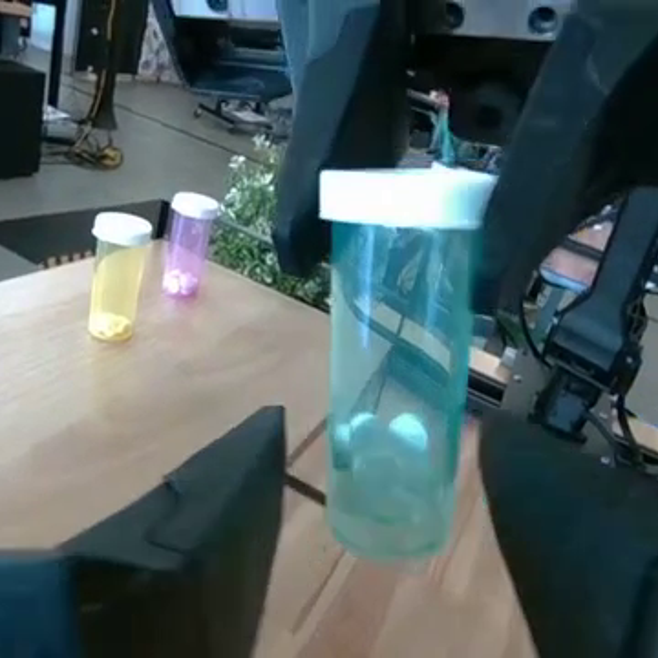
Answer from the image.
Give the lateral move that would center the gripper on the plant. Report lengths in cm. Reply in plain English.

It's 10.1 centimetres to the left.

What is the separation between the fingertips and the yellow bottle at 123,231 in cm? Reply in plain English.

I estimate 22.1 centimetres.

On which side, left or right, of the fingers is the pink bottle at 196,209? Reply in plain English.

I'm going with left.

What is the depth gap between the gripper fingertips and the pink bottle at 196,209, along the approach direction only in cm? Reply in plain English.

25.8 centimetres in the pointing direction.

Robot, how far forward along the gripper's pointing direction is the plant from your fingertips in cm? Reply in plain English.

Close to 43.1 centimetres.

